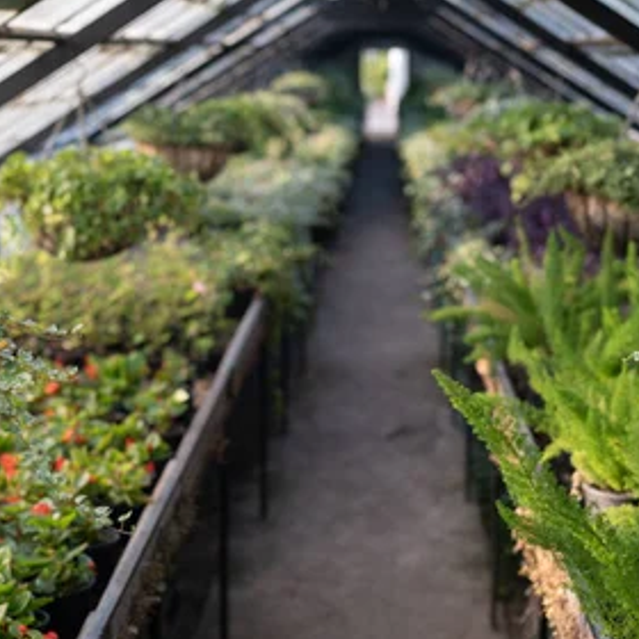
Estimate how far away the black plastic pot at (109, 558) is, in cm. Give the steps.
Opposite edges: (125, 534), (99, 587)
True size ≈ 14.6 cm
Size in pixels = √((125 - 99)² + (587 - 534)²) = 59 px
Focal length ≈ 1310 px
Depth = focal length · true size / size in pixels = 1310 · 14.6 / 59 = 324.2 cm
